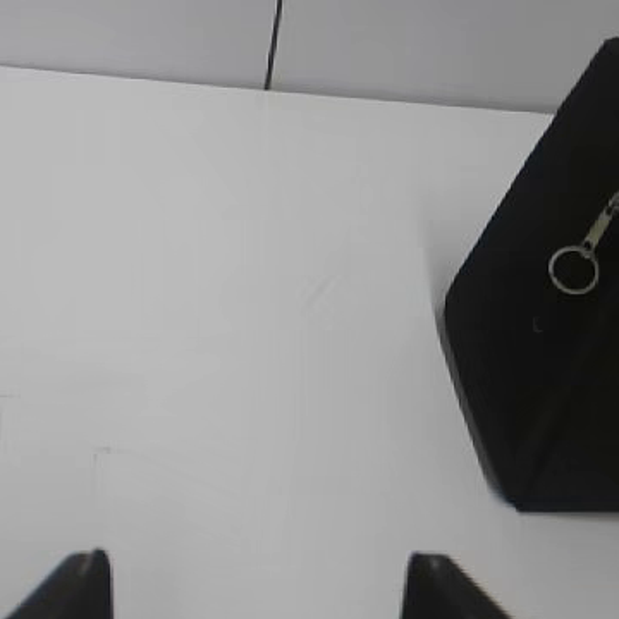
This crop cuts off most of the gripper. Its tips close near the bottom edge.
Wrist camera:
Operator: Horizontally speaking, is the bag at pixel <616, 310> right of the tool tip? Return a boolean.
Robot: True
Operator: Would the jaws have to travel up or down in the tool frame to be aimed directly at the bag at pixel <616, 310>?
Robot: Down
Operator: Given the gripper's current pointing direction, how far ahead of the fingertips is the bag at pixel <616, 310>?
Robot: 258mm
